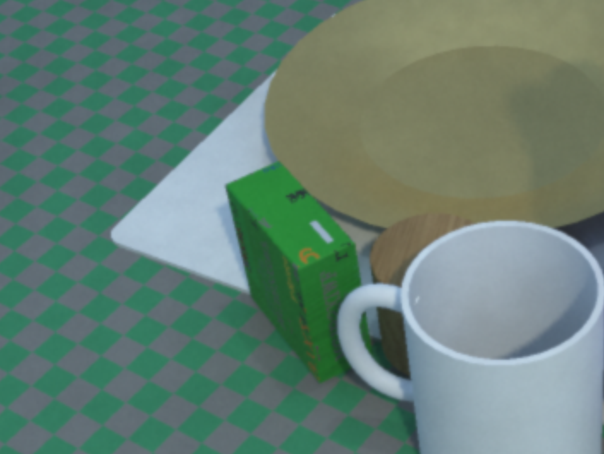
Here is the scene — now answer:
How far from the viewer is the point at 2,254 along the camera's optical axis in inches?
29.99

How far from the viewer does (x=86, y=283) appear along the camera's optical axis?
2.409 feet

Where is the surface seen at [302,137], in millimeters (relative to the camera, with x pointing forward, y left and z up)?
(773, 0, 51)

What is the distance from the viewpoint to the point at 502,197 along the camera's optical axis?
728mm

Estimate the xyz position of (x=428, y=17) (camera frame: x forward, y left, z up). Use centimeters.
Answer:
(85.3, -8.1, 13.3)

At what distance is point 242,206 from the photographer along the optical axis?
0.64 m

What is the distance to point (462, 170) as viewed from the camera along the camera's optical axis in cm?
75.1

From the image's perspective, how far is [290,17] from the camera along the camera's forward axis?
0.90 meters

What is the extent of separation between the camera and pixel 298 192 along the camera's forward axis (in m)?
0.64

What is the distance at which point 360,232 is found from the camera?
0.73 metres

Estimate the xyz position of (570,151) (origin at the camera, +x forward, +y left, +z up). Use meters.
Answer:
(0.751, -0.153, 0.043)

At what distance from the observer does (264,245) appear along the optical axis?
0.63m
